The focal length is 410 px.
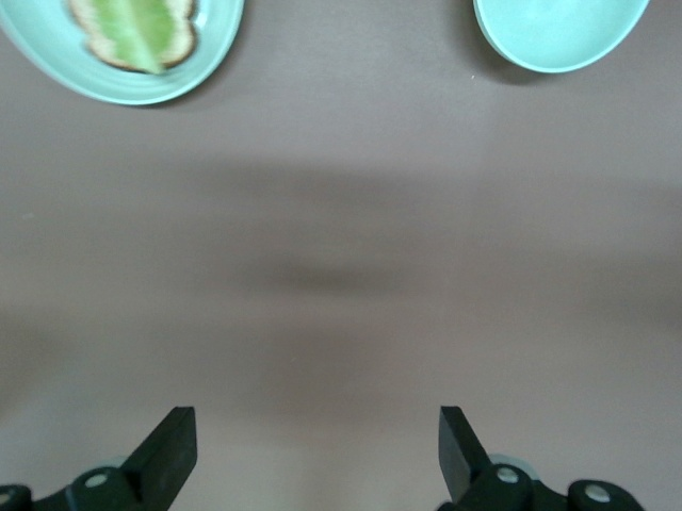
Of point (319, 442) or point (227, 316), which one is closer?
point (227, 316)

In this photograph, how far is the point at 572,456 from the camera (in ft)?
1.709

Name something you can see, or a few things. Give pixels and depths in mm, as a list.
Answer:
- green bowl (559, 32): 345 mm

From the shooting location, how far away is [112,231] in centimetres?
41.1

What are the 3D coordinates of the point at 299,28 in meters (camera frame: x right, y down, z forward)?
(-0.038, -0.201, 0.355)

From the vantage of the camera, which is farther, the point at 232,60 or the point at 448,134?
the point at 448,134

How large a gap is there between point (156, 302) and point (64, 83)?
0.717ft

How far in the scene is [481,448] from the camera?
0.119 meters

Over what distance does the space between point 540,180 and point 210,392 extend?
425 mm

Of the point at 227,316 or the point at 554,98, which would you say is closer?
the point at 554,98

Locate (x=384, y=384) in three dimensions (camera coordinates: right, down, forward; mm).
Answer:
(46, 144, 477)

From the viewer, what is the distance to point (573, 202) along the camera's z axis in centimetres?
41.2

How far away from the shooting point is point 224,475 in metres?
0.520

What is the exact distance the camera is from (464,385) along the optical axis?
1.577ft

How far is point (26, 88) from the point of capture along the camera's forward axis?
1.200 ft

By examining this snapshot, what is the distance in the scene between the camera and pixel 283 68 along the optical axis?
0.365 meters

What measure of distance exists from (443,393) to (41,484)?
517mm

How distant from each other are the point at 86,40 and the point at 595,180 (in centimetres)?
47.8
